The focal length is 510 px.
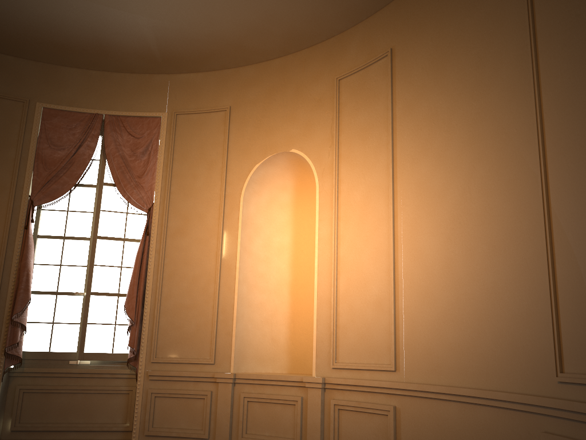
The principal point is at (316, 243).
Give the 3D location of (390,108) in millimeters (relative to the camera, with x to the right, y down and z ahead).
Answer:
(648, -1177, 4434)

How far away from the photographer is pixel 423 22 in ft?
14.0

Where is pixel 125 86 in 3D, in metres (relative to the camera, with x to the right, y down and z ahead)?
(-2.23, -1.83, 5.92)

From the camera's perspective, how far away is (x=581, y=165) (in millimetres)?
2519

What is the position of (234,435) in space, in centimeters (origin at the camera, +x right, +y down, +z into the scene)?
(-79, 184, 488)

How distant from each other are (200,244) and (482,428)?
3.41 m

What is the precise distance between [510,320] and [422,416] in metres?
1.10

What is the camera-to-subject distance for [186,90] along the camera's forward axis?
5885 millimetres

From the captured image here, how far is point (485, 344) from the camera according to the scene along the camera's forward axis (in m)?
3.23

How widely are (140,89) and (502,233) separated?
4.57 m

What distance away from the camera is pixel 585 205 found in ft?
8.13

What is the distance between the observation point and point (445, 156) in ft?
12.5

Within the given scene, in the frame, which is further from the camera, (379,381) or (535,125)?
(379,381)

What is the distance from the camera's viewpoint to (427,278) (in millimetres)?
3826

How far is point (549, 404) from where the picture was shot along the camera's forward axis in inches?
102

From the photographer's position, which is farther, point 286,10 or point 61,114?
point 61,114

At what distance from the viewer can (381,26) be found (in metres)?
4.73

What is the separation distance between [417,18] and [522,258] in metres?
2.46

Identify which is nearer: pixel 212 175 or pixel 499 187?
pixel 499 187

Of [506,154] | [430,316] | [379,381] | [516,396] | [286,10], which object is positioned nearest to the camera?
[516,396]

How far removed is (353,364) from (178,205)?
267 cm

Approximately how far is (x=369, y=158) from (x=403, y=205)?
653 millimetres

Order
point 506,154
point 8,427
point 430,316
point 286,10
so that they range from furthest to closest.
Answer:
point 8,427 → point 286,10 → point 430,316 → point 506,154
